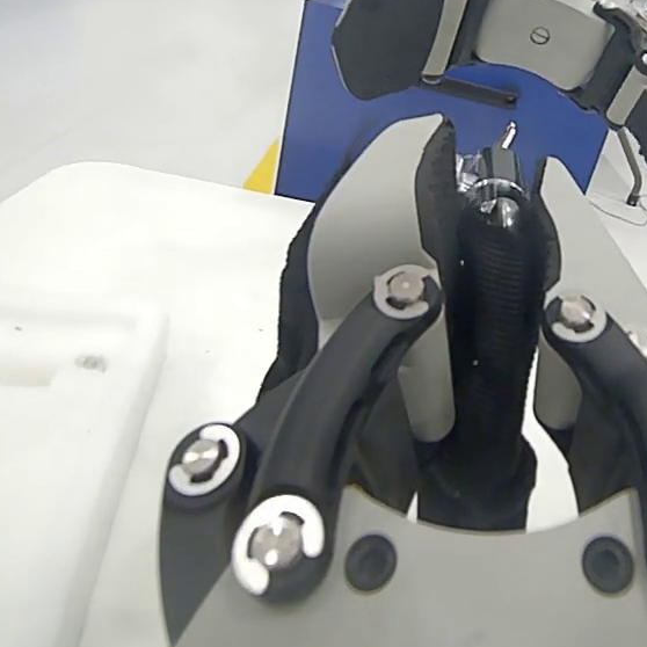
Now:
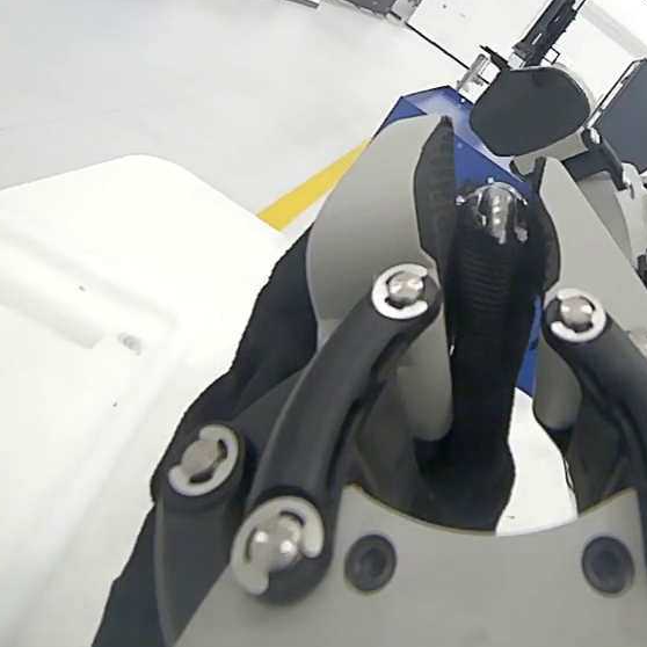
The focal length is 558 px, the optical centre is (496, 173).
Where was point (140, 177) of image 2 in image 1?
[68, 190]
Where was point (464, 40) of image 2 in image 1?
out of view
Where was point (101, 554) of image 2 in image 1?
[132, 576]
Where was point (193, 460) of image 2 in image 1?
on the gripper
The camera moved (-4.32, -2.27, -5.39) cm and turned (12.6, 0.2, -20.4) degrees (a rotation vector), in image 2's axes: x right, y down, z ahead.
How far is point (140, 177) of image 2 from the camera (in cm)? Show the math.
Same point in image 1: (68, 190)
Lens distortion: too large to triangulate
Estimated depth ~ 58.6 cm
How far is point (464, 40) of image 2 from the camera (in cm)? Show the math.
Same point in image 1: out of view, so can't triangulate
Estimated depth ~ 781.6 cm
